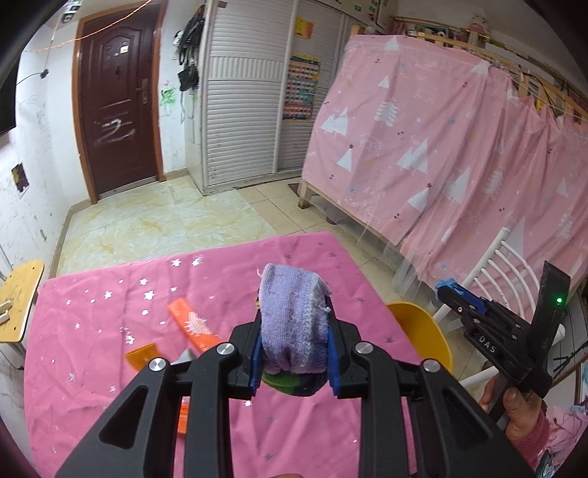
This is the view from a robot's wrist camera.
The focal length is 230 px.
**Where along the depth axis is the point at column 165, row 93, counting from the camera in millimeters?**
1491mm

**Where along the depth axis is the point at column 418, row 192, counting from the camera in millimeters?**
1107mm

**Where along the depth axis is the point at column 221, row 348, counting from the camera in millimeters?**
80mm

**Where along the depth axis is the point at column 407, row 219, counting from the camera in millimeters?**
1181mm

